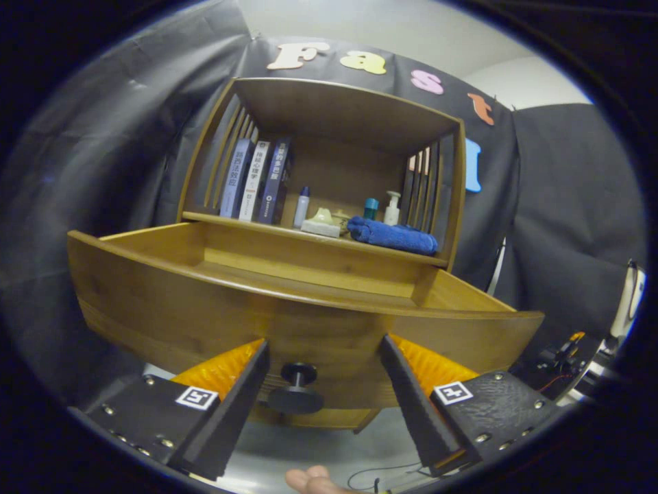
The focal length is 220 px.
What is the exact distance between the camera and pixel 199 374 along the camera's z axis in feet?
0.27

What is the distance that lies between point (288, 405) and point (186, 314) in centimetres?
10.4

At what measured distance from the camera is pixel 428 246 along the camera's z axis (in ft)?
1.46

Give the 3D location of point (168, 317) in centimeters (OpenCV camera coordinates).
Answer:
(-12.8, 6.3, 13.6)

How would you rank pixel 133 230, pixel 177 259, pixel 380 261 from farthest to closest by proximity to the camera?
pixel 133 230, pixel 380 261, pixel 177 259

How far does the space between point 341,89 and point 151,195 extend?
2.273 ft

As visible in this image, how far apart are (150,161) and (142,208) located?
0.19 metres

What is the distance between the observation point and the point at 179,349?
0.14 meters

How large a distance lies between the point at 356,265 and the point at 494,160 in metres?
1.07

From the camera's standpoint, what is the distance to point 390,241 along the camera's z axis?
17.11 inches

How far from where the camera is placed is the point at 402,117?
0.47 meters

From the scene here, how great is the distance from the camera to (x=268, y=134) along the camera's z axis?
2.226 ft

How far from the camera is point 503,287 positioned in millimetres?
992

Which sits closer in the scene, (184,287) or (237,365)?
(237,365)

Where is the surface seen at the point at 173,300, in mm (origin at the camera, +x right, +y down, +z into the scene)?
(-117, 44, 135)

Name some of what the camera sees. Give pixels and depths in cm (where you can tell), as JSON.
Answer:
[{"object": "small blue-capped bottle", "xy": [301, 206], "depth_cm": 62.6}, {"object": "pale soap dish", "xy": [321, 223], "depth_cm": 40.7}, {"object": "teal-capped container", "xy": [371, 208], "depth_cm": 65.1}, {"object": "dark round knob", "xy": [297, 385]}, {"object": "countertop", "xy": [264, 225]}, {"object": "folded blue towel", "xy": [393, 237], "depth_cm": 43.4}]

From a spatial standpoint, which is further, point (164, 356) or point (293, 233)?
point (293, 233)

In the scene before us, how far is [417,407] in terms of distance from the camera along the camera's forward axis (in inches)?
2.59
